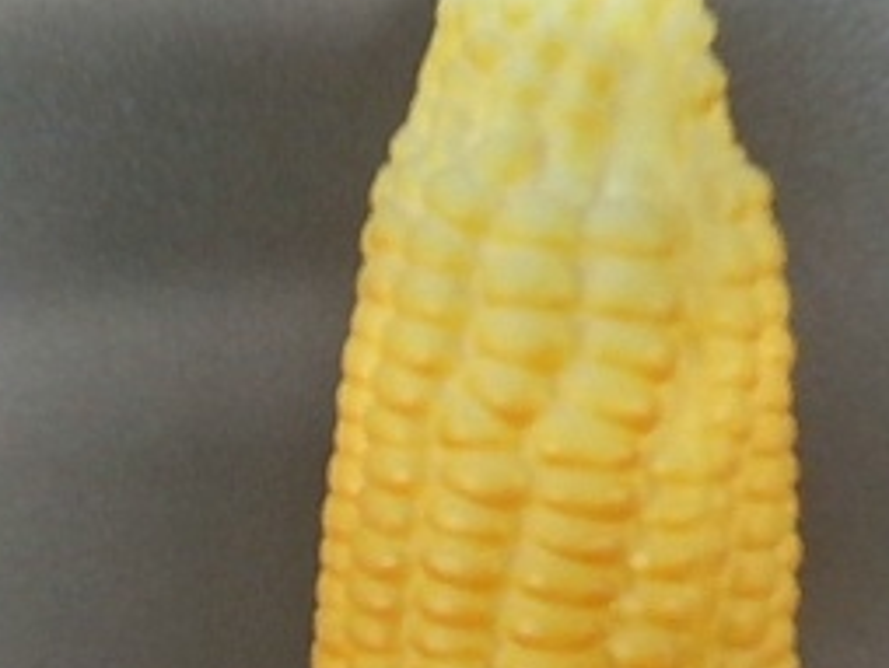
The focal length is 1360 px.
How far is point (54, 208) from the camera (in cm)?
14.8
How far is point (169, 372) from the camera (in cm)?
15.2
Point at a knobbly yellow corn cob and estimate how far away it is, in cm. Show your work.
Position in the image: (558, 529)
Edges: (327, 517), (796, 517)
Size in pixels = 796 - 327 = 469 px
Real size ~ 4.3 cm
Depth = focal length * real size / size in pixels = 1360 * 4.3 / 469 = 12.5 cm
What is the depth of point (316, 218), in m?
0.146
